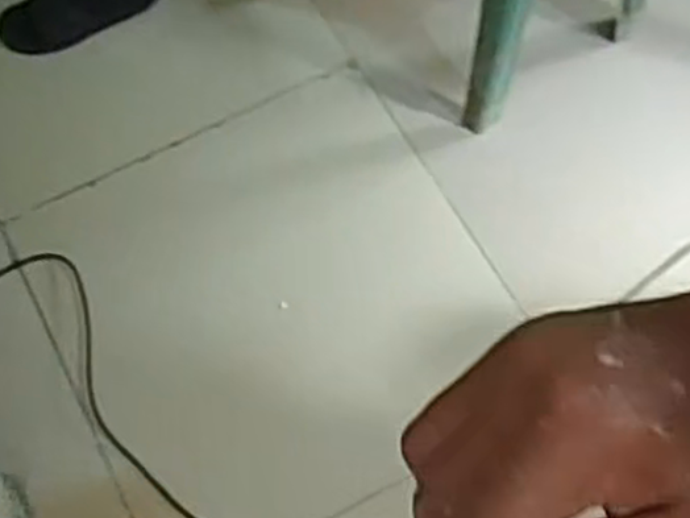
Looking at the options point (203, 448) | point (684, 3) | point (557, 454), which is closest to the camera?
point (557, 454)

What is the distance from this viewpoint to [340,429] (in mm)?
1416

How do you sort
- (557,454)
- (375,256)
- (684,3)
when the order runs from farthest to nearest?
(684,3), (375,256), (557,454)

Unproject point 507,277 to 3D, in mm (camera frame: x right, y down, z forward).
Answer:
(237, 27, 1544)

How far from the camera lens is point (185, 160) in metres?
1.524

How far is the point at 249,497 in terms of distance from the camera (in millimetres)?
1358

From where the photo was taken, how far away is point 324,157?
1.546 metres

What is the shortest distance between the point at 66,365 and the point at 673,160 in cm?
96.3

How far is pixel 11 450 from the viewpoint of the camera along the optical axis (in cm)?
132.7

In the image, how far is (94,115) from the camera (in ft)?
5.187

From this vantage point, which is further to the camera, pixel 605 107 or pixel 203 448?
pixel 605 107

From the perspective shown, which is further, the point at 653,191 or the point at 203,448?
the point at 653,191

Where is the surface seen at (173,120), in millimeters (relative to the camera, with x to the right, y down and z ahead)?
(-270, -218, 1593)

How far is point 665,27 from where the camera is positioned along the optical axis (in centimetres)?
167.0

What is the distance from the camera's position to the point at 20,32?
158.8cm

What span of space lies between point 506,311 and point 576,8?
488mm

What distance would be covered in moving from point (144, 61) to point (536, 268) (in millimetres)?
686

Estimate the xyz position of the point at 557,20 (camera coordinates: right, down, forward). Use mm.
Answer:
(326, -369, 1627)

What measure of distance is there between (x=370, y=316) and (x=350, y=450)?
201 mm

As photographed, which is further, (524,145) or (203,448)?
(524,145)

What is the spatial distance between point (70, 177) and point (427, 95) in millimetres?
567

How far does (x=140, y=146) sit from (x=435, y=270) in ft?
1.605

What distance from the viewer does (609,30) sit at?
165.2 centimetres
